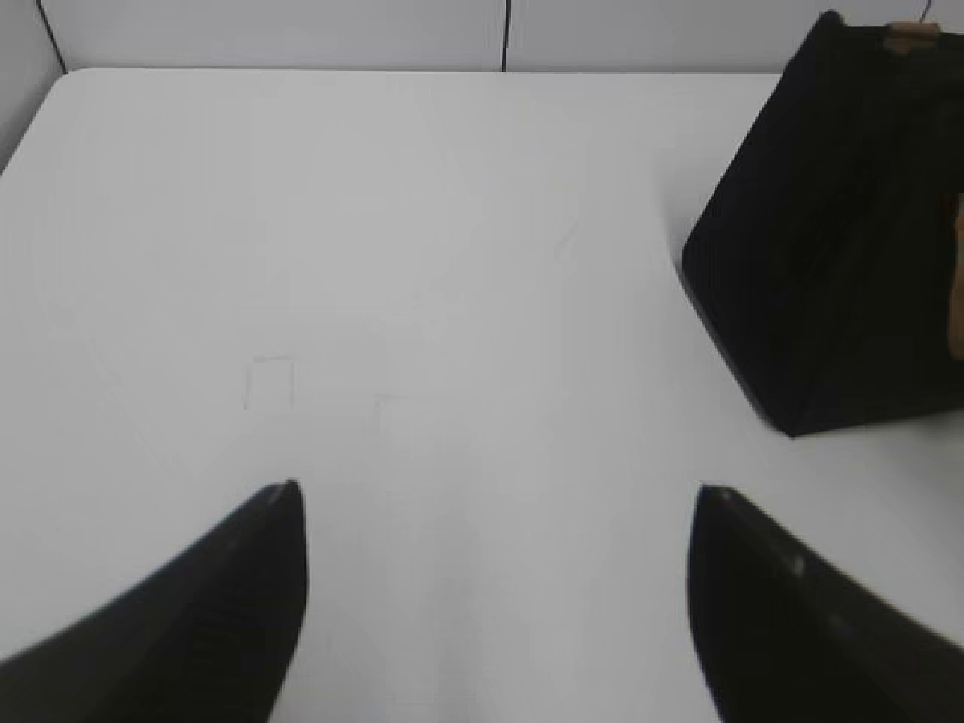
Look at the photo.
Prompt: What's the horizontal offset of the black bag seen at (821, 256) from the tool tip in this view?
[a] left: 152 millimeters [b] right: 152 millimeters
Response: b

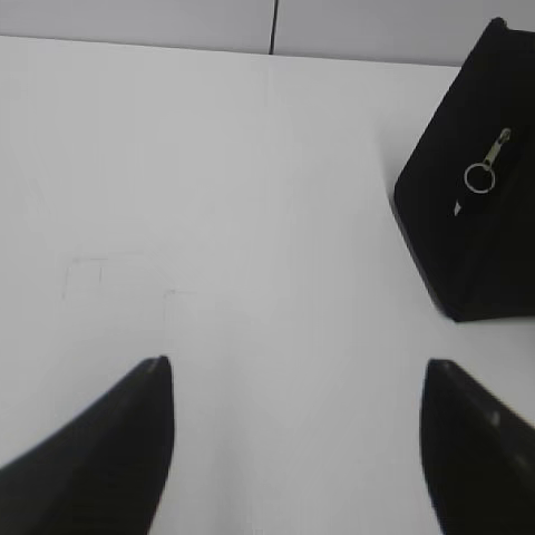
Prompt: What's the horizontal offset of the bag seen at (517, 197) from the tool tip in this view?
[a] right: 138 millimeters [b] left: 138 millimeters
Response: a

